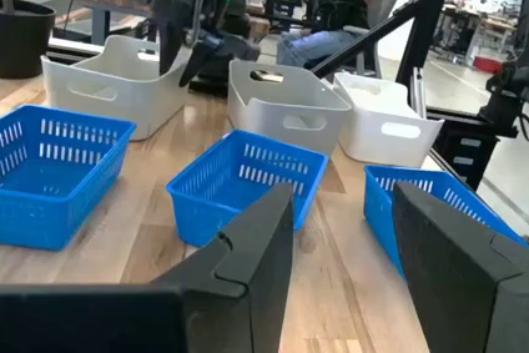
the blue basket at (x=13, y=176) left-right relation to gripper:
Left
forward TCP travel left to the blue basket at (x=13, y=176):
24.3 centimetres
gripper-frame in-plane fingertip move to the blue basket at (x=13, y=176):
Left by 29.3 centimetres, down by 11.3 centimetres
